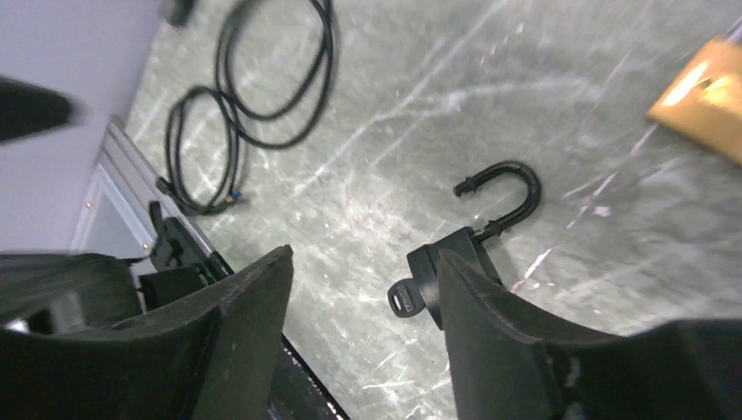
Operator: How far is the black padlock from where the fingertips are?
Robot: Roughly 13.1 cm.
